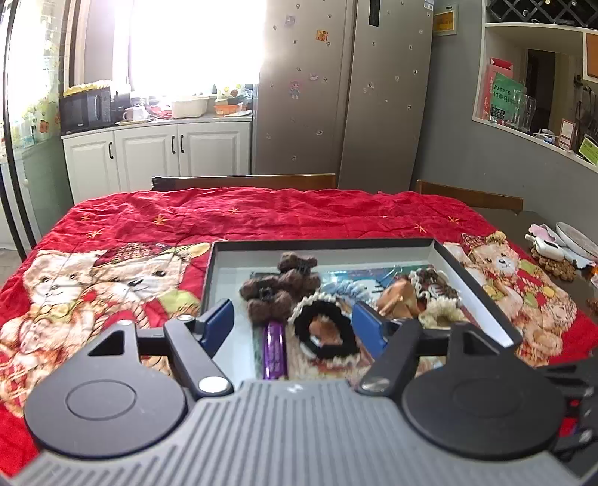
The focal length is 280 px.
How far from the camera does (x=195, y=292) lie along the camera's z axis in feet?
1.008

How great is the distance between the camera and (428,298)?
0.296 metres

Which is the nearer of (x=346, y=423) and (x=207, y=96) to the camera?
(x=346, y=423)

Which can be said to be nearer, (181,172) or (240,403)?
(240,403)

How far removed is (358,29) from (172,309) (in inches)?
56.20

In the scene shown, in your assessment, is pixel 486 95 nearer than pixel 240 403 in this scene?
No

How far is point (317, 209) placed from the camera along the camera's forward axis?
1.714ft

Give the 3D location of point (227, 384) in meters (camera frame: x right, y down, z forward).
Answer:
(-0.017, 0.035, 0.058)

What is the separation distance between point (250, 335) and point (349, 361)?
0.098m

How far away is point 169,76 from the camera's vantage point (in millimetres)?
1693

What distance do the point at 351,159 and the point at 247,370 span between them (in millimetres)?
1342

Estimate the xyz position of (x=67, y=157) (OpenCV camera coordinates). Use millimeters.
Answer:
(-1611, -563, 1399)

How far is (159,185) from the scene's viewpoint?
60.9 centimetres

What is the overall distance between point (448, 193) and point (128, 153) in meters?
1.769

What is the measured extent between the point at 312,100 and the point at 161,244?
1121 millimetres

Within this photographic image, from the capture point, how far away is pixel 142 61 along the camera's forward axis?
5.184 ft

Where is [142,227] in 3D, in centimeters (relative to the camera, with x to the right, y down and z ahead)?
(-25.5, -1.6, 41.3)

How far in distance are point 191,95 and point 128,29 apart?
93.3cm

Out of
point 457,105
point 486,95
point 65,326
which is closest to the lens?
point 65,326

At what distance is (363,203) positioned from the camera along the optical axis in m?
0.560

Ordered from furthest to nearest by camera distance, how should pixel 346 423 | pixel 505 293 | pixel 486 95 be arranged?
pixel 486 95 → pixel 505 293 → pixel 346 423

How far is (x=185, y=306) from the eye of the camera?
11.16 inches

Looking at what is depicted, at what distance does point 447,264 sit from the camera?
35.7 cm
